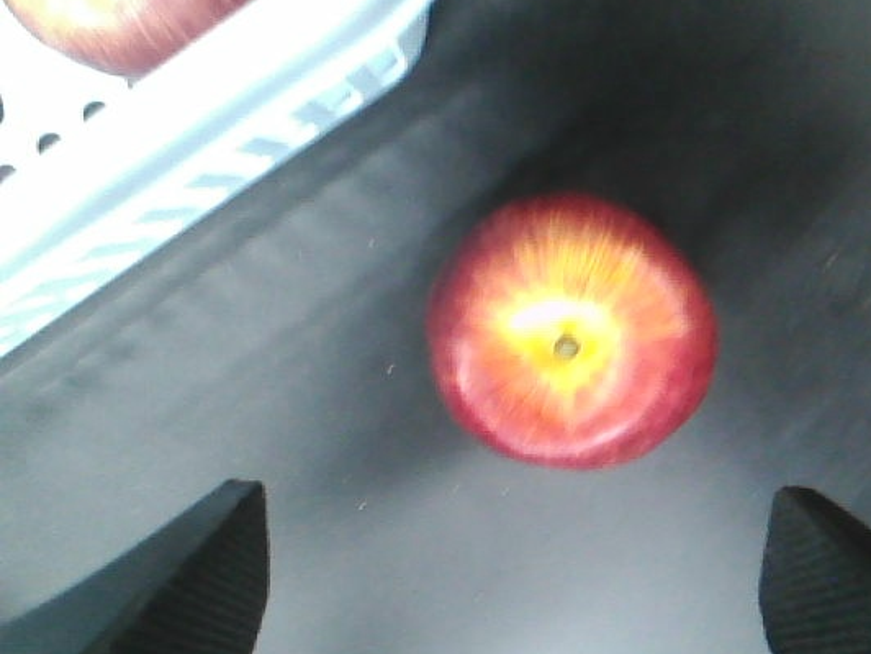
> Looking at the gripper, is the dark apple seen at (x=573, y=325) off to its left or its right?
right
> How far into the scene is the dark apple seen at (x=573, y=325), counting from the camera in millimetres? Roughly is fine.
207
